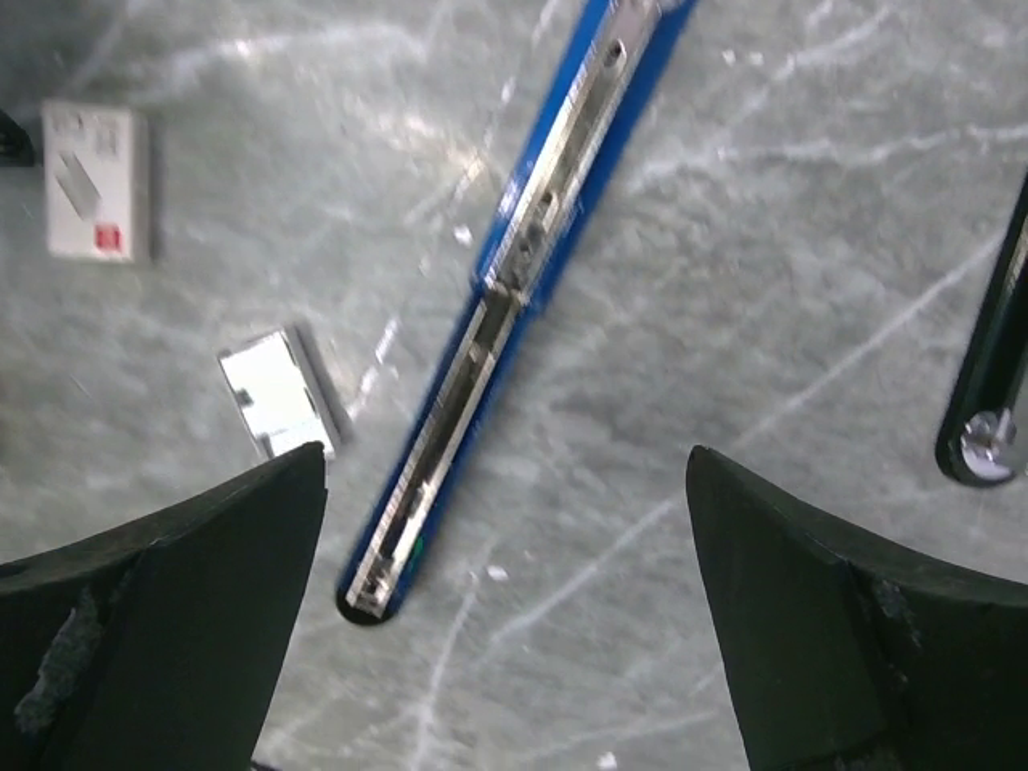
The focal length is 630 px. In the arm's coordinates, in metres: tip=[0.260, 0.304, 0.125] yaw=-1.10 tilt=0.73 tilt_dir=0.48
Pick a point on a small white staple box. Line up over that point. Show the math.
Small white staple box: at (93, 145)
Going straight down, the gripper lands at: (519, 387)
Offset right in the image ≈ -0.153 m
Offset up in the image ≈ 0.092 m
Image right, in the arm's axes = (cos(yaw), sin(yaw)) = (cos(-1.10), sin(-1.10)) = (0.454, -0.891)
Image up, in the arm's axes = (-sin(yaw), cos(yaw)) = (0.891, 0.454)
Move = offset right * image right + offset up * image up = -0.153 * (0.454, -0.891) + 0.092 * (0.891, 0.454) = (0.013, 0.178) m
Target = tip + move = (0.260, 0.304) + (0.013, 0.178) = (0.273, 0.482) m
Distance to move = sqrt(0.013^2 + 0.178^2) = 0.178 m
Already lined up (within 0.02 m)? 0.178 >= 0.02, so no
